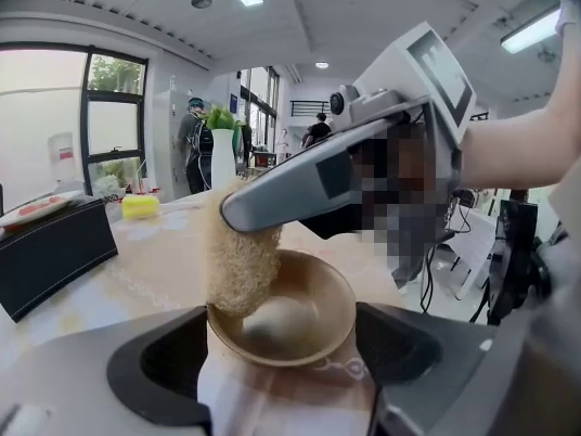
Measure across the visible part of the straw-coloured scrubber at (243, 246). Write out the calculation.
True size: about 5.6 cm
Opposite edges: (205, 246), (278, 246)
Apparent size = 278 - 205 = 73 px
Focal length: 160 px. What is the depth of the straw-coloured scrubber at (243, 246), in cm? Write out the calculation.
Distance = focal length * true size / apparent size = 160 * 5.6 / 73 = 12.3 cm
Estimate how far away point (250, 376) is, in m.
0.10
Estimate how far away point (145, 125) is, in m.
1.76
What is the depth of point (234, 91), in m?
3.23
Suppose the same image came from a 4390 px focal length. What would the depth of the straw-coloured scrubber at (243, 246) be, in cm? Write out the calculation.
Distance = focal length * true size / apparent size = 4390 * 5.6 / 73 = 336.8 cm
